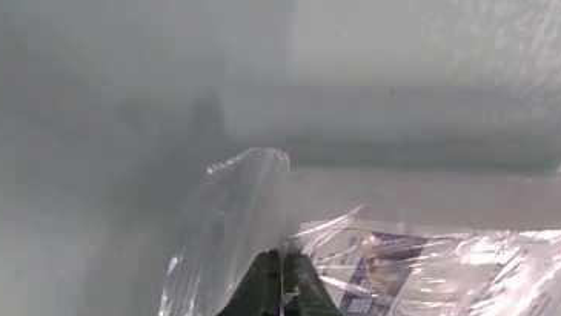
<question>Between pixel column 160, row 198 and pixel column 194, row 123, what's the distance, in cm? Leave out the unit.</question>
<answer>2.2</answer>
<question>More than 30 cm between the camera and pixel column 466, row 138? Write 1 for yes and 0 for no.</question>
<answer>0</answer>
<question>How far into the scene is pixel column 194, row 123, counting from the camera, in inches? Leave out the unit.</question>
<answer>5.4</answer>
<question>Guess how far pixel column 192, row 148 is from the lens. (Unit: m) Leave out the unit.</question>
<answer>0.143</answer>
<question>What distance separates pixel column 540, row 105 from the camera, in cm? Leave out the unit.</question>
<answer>16.2</answer>
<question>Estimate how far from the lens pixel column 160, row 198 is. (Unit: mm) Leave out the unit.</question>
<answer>149</answer>
